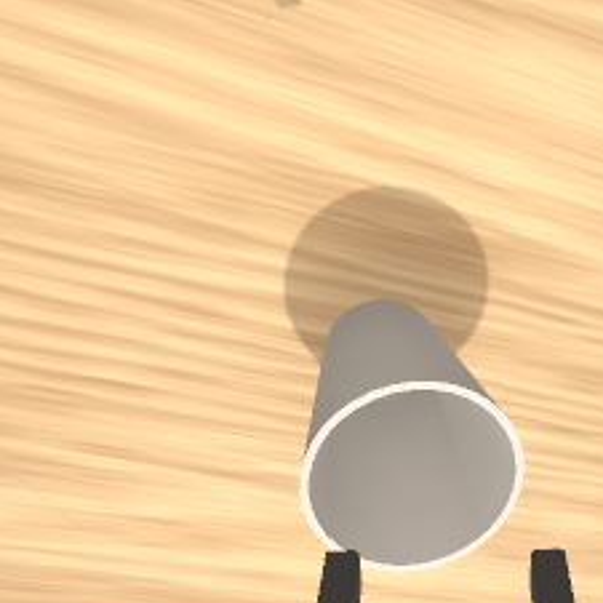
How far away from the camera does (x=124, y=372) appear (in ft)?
1.11

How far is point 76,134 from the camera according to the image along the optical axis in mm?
304

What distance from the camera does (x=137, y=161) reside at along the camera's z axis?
12.09 inches

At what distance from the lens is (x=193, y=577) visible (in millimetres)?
379

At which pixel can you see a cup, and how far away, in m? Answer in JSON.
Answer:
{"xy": [404, 446], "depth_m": 0.305}

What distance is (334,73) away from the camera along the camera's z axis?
293 millimetres

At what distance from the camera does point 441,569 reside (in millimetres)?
380
